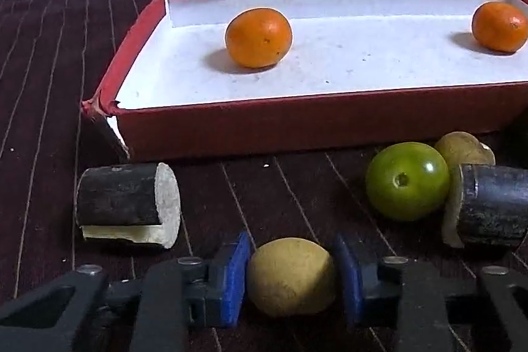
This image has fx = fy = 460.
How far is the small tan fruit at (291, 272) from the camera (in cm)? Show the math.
Physical span ~ 2.4 cm
Opposite edges: (291, 237), (291, 316)
Span in the image = 316 - 237 = 79 px
Depth = focal length * physical span / span in the image = 460 * 2.4 / 79 = 14.0 cm
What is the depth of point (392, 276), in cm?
10.5
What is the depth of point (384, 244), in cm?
17.4
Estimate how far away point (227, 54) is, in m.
0.316
